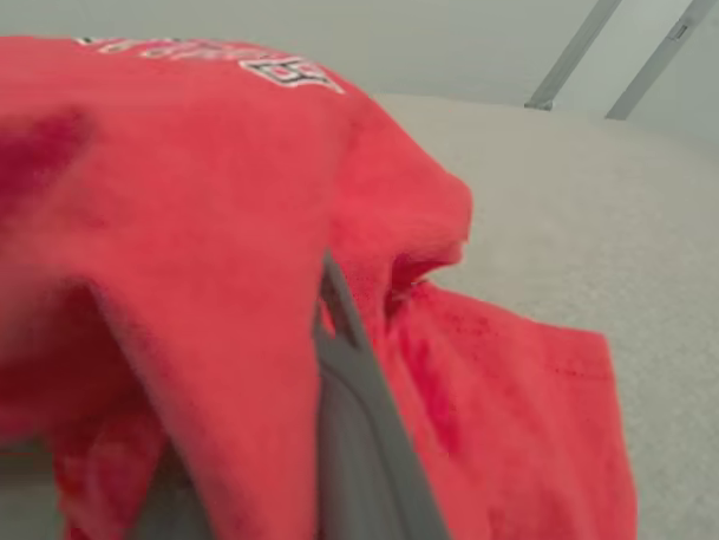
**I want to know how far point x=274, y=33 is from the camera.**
26.5 in

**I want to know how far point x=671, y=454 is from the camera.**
8.2 in

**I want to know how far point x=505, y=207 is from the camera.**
12.1 in

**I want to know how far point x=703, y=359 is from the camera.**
10.6 in

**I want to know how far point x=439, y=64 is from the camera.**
35.9 in

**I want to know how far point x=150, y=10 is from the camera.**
22.0 in

